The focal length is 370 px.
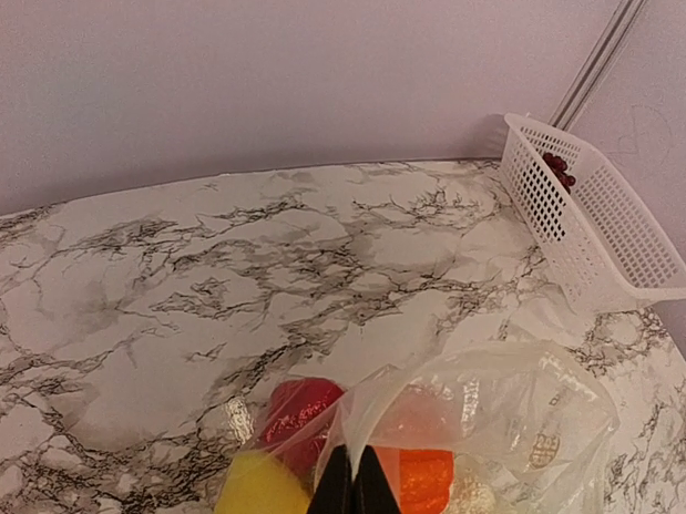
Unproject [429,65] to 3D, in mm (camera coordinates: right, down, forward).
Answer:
(111, -249, 435)

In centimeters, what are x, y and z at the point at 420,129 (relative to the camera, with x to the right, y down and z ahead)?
(11.4, -18.9, 52.2)

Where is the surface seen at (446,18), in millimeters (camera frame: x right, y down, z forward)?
(125, -294, 384)

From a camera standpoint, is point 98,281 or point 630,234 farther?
point 630,234

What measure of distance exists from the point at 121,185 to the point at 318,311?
10.75 inches

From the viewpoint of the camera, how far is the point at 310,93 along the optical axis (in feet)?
1.332

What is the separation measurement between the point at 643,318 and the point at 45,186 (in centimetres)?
85.0

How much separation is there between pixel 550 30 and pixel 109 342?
69.1 cm

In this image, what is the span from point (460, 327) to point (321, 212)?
0.194 m

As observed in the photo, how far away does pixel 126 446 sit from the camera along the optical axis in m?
0.215

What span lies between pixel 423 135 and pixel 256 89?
271 millimetres

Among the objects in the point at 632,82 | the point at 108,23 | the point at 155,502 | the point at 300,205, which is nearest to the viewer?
the point at 155,502

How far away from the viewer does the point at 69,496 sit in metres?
0.176

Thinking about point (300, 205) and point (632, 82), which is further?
point (632, 82)

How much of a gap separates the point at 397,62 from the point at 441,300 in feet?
0.949

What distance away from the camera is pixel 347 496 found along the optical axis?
68 millimetres

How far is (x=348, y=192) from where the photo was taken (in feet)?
1.477

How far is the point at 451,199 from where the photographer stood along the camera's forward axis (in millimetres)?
499

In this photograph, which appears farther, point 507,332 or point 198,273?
point 507,332

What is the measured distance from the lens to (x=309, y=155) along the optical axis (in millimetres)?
475

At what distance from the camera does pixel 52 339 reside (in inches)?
9.56

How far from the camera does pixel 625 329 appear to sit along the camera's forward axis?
0.436 m

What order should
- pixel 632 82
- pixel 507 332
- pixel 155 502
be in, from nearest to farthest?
pixel 155 502 → pixel 507 332 → pixel 632 82
